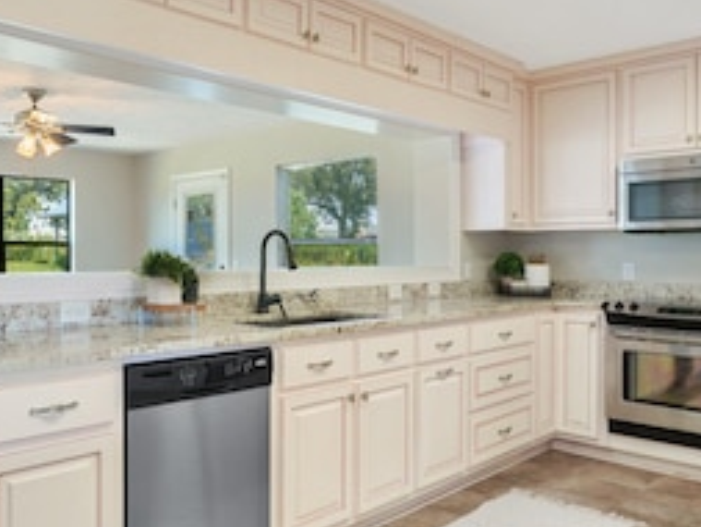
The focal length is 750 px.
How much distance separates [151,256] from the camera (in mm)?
2791

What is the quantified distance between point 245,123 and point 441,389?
4121mm

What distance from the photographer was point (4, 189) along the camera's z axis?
7504 mm

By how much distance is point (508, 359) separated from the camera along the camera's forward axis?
4.11m

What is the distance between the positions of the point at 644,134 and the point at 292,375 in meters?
2.83

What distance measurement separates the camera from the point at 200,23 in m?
2.79

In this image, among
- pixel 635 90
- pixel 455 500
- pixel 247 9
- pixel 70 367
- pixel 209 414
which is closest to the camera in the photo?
pixel 70 367

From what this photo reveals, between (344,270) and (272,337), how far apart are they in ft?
5.09

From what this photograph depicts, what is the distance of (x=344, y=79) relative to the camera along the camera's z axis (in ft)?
11.3

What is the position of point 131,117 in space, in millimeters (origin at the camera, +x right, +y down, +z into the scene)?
(-1892, -1203, 6462)

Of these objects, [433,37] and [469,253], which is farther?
[469,253]

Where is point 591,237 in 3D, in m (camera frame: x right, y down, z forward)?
(1.49, -0.13, 5.04)

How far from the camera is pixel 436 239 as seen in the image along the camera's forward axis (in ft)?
16.0

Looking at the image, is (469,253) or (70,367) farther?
(469,253)

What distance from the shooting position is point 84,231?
799 centimetres

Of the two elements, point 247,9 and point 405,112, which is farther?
point 405,112

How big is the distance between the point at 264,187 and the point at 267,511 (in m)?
4.56

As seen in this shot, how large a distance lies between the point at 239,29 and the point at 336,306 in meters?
1.54

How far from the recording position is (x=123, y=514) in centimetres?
208

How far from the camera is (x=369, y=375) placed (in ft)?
10.1

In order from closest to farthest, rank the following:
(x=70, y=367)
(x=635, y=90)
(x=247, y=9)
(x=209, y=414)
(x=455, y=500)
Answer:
1. (x=70, y=367)
2. (x=209, y=414)
3. (x=247, y=9)
4. (x=455, y=500)
5. (x=635, y=90)

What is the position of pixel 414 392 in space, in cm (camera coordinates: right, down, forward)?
(27, 59, 335)

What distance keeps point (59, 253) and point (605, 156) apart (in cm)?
565
